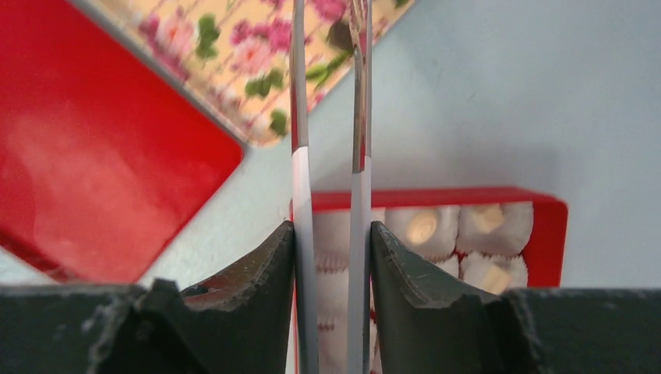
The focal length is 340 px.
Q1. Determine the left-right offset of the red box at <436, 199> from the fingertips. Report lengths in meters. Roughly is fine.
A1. 0.09 m right

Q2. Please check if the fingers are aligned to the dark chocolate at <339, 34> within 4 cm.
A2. Yes

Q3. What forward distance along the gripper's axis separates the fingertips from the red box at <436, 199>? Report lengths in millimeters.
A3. About 94 mm

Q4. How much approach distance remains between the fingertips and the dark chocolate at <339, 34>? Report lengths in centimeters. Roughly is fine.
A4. About 21 cm

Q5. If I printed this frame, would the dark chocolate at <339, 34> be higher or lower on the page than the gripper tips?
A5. Higher

